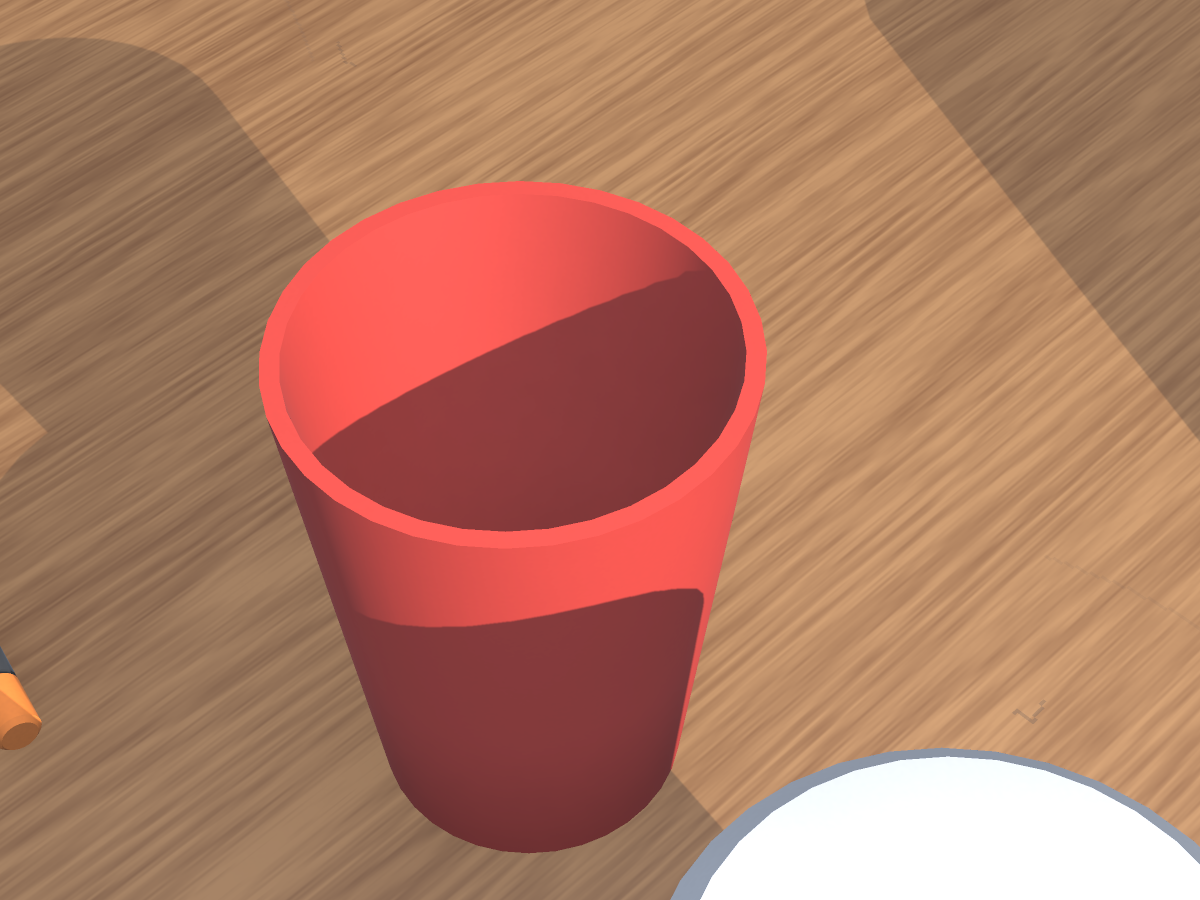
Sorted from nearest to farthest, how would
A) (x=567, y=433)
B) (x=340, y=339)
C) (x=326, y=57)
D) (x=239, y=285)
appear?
(x=340, y=339), (x=567, y=433), (x=239, y=285), (x=326, y=57)

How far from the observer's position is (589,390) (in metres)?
0.394

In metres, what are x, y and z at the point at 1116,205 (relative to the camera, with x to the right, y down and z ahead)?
(0.111, -0.052, 0.507)

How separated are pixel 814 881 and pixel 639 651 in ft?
0.296

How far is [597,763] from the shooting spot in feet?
1.247

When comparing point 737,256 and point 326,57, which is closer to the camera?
point 737,256

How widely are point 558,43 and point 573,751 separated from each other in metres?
0.222

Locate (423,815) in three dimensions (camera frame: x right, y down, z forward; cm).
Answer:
(-3.0, 6.3, 40.7)

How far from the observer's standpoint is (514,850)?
1.316 feet

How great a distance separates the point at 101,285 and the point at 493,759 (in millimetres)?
170

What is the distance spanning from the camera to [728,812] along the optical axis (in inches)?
16.01

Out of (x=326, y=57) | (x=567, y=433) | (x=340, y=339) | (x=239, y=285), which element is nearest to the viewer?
(x=340, y=339)

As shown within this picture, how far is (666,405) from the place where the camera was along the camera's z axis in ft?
1.262

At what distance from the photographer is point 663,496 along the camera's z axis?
12.94 inches

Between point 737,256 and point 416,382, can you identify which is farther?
point 737,256

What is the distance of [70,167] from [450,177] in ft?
0.274

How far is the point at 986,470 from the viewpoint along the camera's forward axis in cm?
45.8

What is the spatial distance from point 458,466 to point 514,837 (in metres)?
0.063

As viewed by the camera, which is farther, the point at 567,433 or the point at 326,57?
the point at 326,57

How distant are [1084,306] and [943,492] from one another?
60 millimetres

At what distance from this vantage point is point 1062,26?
54.8 centimetres

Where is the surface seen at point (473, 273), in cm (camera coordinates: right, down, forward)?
(-2.0, -2.8, 37.9)

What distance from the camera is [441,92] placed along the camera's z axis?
1.752 ft
